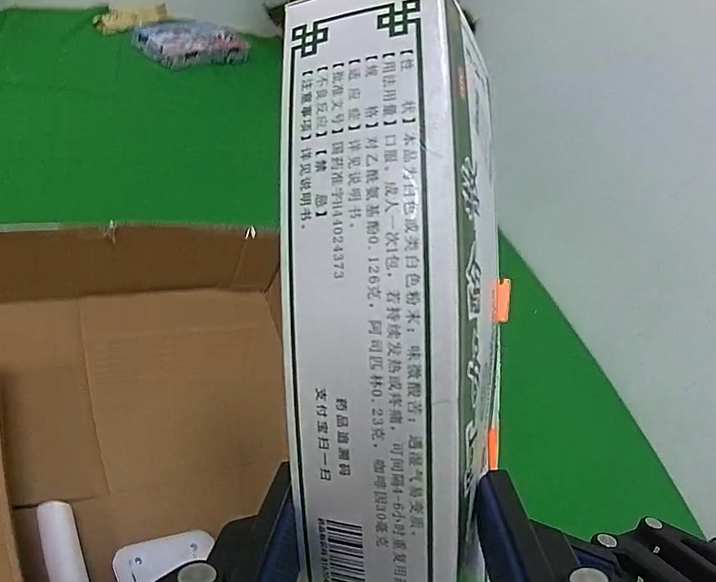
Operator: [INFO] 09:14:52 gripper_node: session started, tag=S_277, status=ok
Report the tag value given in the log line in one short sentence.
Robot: The tag value is S_277.
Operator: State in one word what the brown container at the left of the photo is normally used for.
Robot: Storage
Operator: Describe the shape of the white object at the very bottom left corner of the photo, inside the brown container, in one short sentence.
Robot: It is shaped like a cylinder.
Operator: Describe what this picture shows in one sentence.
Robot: A gripper holds a white and green medicine box printed with Chinese text, with an open cardboard box and a green surface behind it.
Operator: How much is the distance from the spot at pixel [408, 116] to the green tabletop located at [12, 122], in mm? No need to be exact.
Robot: 619 mm
